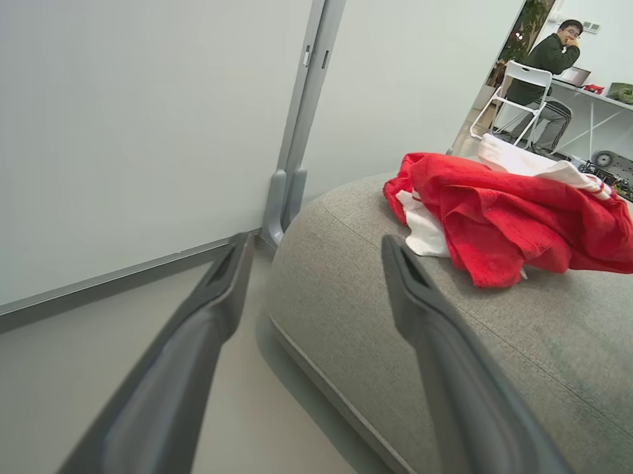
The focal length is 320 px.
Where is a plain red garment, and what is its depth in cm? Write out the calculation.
Position in the image: (519, 221)
Edges: (498, 286), (525, 176)
Apparent size = sqrt((525 - 498)**2 + (286 - 176)**2) = 113 px
Actual size ~ 11.9 cm
Distance from the camera = focal length * actual size / apparent size = 320 * 11.9 / 113 = 33.7 cm
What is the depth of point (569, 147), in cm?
331.0
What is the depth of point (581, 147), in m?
3.219
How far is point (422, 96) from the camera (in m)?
1.021
